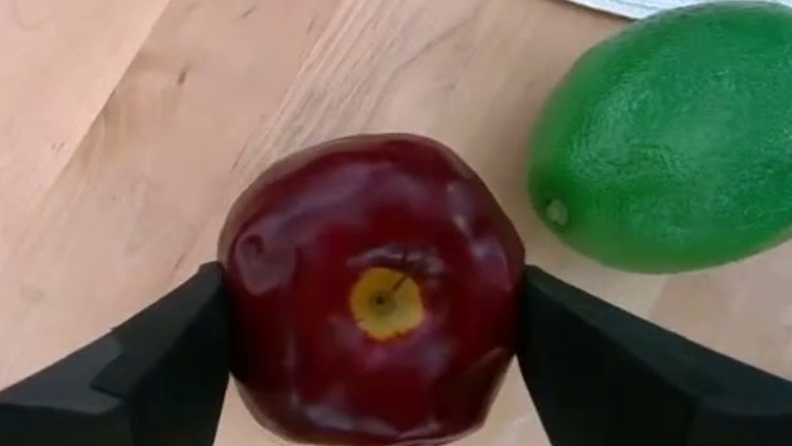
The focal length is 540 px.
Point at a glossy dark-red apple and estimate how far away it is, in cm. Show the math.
Pixel: (371, 287)
Opposite edges: (231, 294), (519, 294)
Apparent span = 519 − 231 = 288 px
Real span ≈ 5.1 cm
Distance from the camera = focal length × real span ÷ apparent span = 540 × 5.1 ÷ 288 = 9.6 cm
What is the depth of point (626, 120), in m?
0.12
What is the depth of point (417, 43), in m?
0.17
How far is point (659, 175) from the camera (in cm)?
11.8
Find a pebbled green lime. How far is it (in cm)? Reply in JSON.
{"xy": [689, 134], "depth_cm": 11.7}
